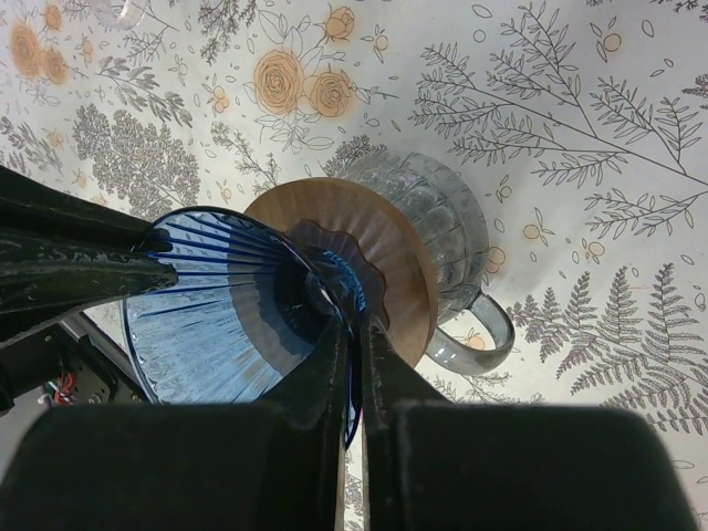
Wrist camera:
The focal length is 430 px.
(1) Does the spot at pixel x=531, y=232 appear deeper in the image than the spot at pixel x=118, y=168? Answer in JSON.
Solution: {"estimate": false}
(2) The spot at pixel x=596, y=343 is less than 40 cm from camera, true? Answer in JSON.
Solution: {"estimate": true}
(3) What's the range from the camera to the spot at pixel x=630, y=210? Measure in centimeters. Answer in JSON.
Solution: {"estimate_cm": 21.8}
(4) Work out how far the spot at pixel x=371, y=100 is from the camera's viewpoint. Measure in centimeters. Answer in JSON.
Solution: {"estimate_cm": 26.0}
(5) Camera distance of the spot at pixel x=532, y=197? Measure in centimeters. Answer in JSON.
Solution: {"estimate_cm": 23.6}
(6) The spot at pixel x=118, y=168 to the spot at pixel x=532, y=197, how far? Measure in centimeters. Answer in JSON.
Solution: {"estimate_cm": 34.2}
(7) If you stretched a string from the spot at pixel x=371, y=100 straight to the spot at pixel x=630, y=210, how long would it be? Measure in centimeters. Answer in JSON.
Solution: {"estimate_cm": 15.5}
